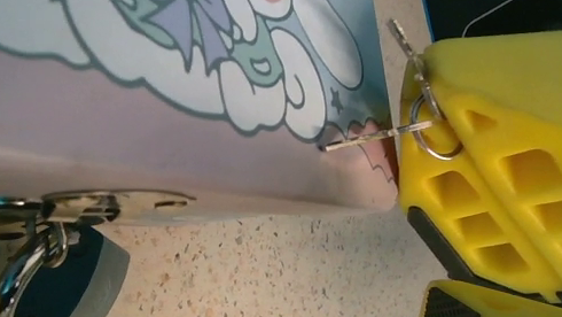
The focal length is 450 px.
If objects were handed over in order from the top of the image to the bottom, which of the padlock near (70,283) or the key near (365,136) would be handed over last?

the padlock

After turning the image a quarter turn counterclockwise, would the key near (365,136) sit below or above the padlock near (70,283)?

above

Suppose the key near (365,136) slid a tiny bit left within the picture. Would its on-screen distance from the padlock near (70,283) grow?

no

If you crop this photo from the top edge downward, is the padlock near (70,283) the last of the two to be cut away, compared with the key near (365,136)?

yes

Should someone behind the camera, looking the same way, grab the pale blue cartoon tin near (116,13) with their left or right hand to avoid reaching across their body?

left

